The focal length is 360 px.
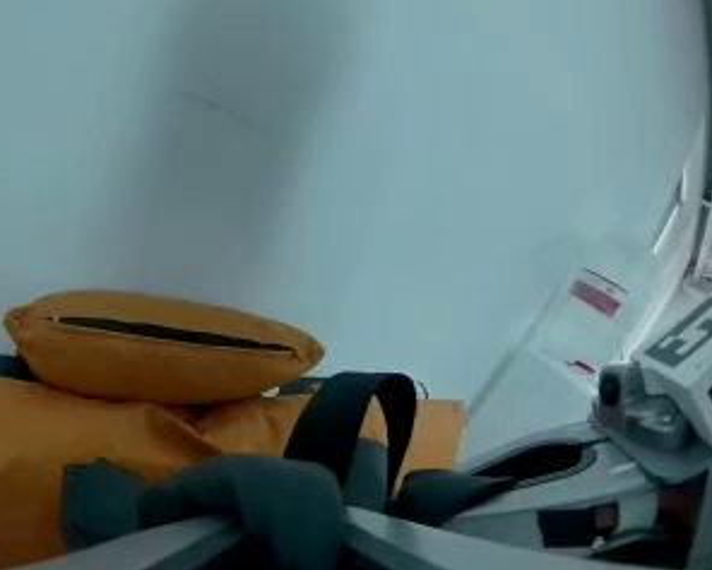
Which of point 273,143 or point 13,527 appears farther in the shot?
point 273,143

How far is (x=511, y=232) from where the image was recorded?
884 mm

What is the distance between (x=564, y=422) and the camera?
104.6 centimetres

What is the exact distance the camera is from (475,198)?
0.740 m

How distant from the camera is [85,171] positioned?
32.0 centimetres

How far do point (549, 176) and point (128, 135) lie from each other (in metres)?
0.916

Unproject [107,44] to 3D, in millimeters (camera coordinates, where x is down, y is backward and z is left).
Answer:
(-254, -285, 236)

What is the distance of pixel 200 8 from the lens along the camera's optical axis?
32.6cm

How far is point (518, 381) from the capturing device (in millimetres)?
1196

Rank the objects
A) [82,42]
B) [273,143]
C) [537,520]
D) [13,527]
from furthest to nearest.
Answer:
[273,143] > [82,42] > [13,527] > [537,520]

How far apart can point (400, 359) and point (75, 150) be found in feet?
2.421

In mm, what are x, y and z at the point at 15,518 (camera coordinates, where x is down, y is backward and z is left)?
(208, -199, 306)

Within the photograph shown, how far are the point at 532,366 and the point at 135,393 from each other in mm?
1204

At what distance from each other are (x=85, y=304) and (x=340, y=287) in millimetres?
408

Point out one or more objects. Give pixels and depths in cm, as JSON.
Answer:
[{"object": "dark strap", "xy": [277, 508], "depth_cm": 7.9}]

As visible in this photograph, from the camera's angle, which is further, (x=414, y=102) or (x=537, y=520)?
(x=414, y=102)

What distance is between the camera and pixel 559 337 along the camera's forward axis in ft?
3.860

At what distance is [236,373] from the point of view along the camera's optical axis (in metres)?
0.395
